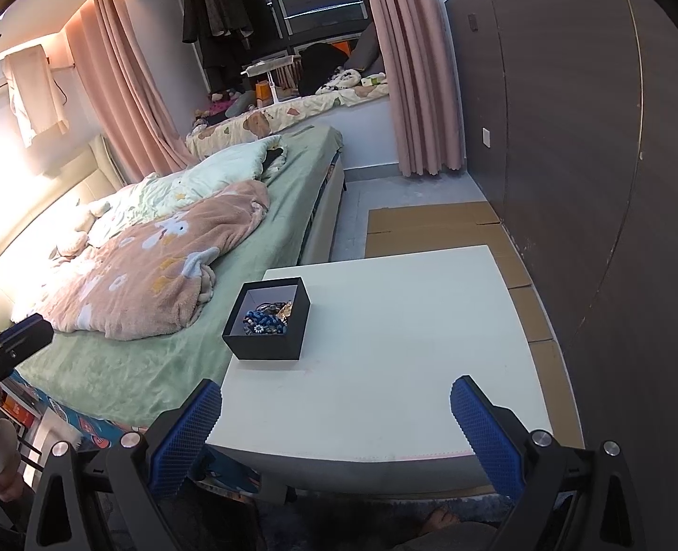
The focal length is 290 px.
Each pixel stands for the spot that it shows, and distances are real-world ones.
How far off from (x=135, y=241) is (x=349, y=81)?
5.365 ft

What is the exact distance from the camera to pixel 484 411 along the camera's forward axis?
79mm

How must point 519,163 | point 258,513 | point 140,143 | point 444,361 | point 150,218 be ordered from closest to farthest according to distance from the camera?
1. point 444,361
2. point 258,513
3. point 519,163
4. point 150,218
5. point 140,143

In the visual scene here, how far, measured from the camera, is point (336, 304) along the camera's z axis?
485 mm

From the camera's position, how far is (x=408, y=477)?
0.334 meters

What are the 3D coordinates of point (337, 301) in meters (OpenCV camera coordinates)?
(-0.002, 0.043, 0.489)

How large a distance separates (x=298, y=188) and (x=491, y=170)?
100.9 centimetres

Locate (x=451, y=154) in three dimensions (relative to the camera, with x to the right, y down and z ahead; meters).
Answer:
(0.715, -0.784, 1.653)

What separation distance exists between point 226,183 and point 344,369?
87.0 centimetres

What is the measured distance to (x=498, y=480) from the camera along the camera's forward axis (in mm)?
60

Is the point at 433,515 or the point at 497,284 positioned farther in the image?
the point at 433,515

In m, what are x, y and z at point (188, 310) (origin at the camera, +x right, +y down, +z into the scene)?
(-0.305, 0.067, 0.531)

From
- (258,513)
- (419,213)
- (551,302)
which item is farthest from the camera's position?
(419,213)

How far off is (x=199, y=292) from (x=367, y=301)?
36.0cm

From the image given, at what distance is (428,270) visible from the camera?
49.3 centimetres

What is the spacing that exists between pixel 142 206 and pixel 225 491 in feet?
4.143

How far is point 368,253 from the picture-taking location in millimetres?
1324

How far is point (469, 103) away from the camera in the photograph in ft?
4.474

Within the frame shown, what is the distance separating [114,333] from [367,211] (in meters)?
1.389

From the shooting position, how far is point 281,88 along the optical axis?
2192 mm

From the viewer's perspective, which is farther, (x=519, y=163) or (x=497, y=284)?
(x=519, y=163)

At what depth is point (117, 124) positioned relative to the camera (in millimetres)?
1609

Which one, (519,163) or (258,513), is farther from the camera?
(519,163)
